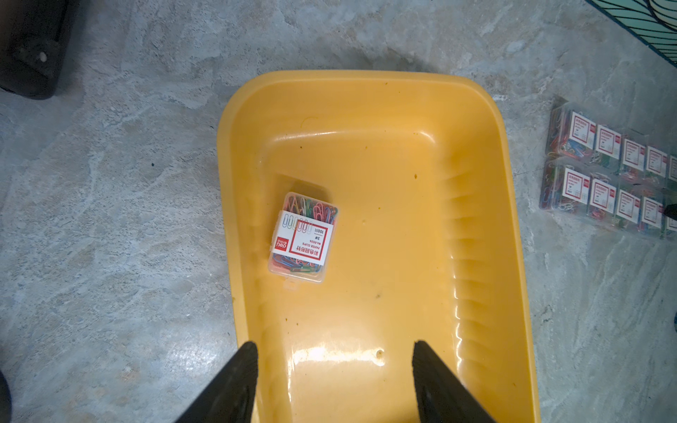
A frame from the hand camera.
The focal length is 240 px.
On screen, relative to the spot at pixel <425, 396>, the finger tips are higher.
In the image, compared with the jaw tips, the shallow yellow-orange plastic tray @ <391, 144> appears higher.
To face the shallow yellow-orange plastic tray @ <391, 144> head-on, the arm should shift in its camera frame up.
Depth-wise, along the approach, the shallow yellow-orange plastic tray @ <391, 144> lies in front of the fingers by 21 cm.
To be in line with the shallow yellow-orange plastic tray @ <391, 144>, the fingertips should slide 6 cm right.
